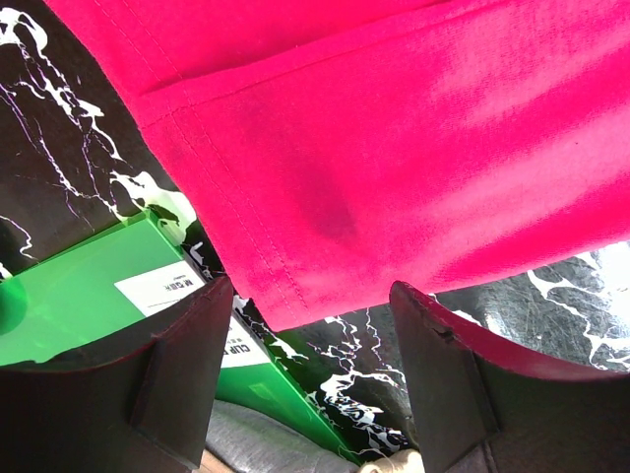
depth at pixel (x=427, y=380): 4.1in
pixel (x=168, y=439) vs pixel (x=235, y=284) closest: pixel (x=168, y=439)
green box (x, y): (x=89, y=295)
